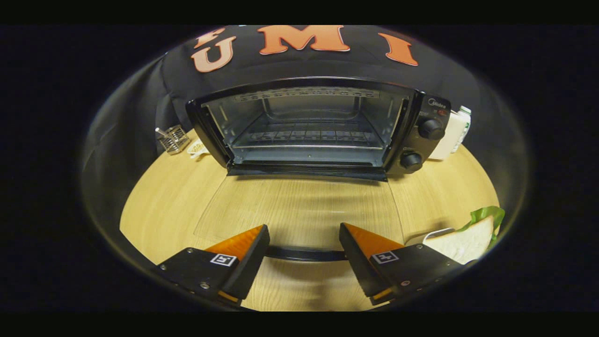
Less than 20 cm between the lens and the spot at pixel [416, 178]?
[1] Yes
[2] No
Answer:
[2] No
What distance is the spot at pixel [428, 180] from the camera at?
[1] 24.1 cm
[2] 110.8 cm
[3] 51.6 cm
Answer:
[1] 24.1 cm
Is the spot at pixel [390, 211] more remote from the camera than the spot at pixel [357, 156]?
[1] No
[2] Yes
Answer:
[1] No
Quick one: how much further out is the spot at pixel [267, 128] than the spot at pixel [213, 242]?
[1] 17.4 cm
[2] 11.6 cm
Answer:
[1] 17.4 cm
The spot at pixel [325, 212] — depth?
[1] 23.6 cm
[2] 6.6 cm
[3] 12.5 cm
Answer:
[1] 23.6 cm
